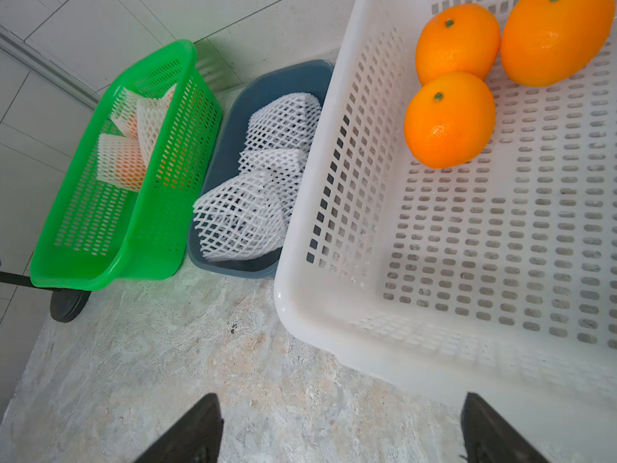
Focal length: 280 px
With pixel columns counted from the left edge, is the round bright orange fruit at pixel x=558, y=25's column minus the centre column positive or negative?
Positive

In a top-bottom mirrored copy of this photo, which side shows the white perforated plastic basket at pixel x=536, y=277, left or right?
Right

